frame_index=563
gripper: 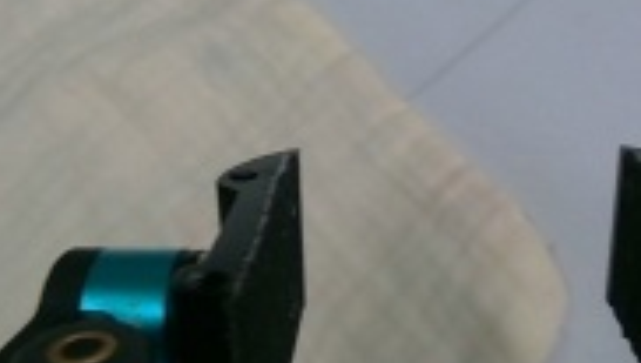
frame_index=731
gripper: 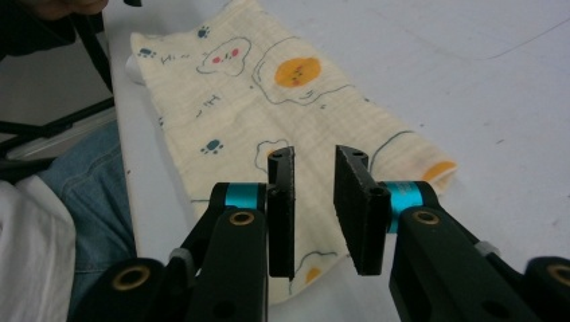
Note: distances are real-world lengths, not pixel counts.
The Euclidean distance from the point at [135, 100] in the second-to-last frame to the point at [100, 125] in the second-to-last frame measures 11 millimeters.
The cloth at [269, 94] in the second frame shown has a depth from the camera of 237 millimeters.
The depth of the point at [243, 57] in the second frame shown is 271 millimeters.
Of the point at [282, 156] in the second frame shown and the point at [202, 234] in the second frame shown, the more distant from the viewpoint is the point at [282, 156] in the second frame shown.
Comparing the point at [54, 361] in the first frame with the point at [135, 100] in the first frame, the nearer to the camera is the point at [54, 361] in the first frame.
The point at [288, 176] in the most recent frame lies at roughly 84 millimeters from the camera.
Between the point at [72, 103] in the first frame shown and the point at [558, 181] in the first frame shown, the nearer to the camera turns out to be the point at [558, 181] in the first frame shown.
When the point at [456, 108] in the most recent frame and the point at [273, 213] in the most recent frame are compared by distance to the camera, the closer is the point at [273, 213] in the most recent frame.
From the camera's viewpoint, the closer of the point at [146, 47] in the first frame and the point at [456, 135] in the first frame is the point at [456, 135] in the first frame.
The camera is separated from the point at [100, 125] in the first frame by 209 millimeters.
